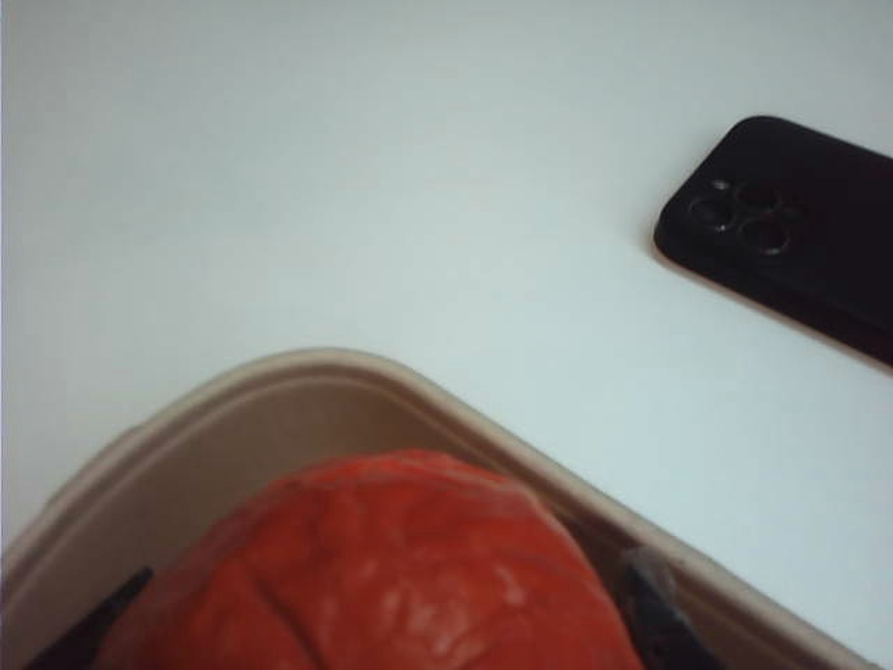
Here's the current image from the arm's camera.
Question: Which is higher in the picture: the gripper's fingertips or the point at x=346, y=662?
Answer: the gripper's fingertips

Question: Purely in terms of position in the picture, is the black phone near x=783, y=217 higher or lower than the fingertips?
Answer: higher

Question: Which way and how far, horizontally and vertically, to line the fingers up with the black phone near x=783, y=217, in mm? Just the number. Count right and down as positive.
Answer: [+117, -3]

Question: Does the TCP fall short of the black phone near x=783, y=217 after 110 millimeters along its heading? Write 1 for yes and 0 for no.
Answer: 1

